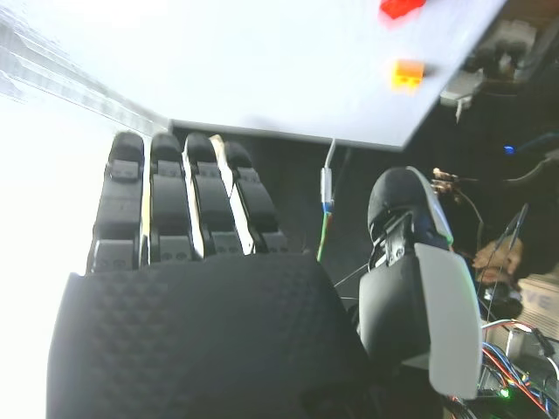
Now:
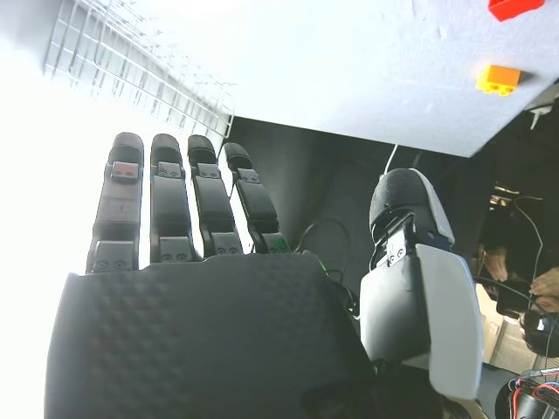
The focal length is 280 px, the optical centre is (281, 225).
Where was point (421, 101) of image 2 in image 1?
[346, 96]
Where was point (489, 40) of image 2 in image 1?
[391, 37]
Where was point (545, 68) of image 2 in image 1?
[445, 60]
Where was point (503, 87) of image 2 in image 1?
[411, 79]
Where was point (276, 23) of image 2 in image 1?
[196, 26]
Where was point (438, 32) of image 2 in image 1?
[345, 31]
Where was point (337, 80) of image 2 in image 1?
[266, 80]
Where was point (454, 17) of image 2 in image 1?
[356, 17]
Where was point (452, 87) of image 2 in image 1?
[371, 82]
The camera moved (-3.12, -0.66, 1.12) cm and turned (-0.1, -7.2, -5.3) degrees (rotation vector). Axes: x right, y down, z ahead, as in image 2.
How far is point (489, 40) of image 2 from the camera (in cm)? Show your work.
Match in image 1: (391, 37)
Lens distortion: too large to triangulate
Depth ≈ 24.1 cm
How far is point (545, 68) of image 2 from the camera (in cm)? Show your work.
Match in image 1: (445, 60)
Lens distortion: too large to triangulate
Depth ≈ 25.2 cm
